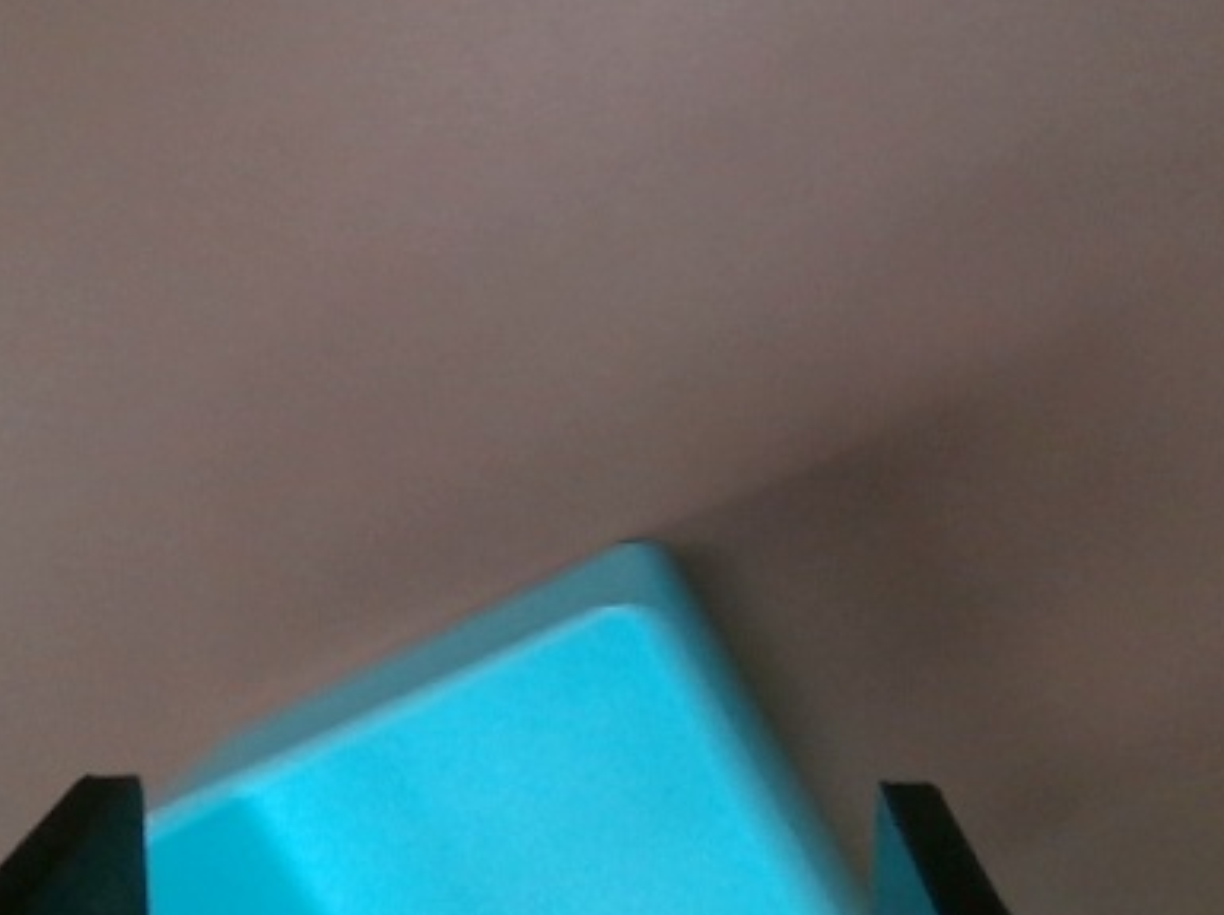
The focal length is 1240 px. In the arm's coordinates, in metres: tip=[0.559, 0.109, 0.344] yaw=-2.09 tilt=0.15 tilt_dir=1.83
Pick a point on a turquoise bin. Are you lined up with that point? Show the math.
Turquoise bin: at (481, 865)
Where the gripper would land: (659, 330)
Error right in the picture ~ -0.080 m
Error up in the picture ~ -0.237 m
Picture right, in the arm's axes = (cos(yaw), sin(yaw)) = (cos(-2.09), sin(-2.09)) = (-0.496, -0.868)
Picture up, in the arm's axes = (-sin(yaw), cos(yaw)) = (0.868, -0.496)
Move = error right * picture right + error up * picture up = -0.080 * (-0.496, -0.868) + (-0.237) * (0.868, -0.496) = (-0.166, 0.187) m
Goal = tip + move = (0.559, 0.109) + (-0.166, 0.187) = (0.393, 0.296) m
Length of the move = sqrt((-0.166)**2 + 0.187**2) = 0.250 m
Lined up (within 0.02 m)? 0.250 >= 0.02, so no
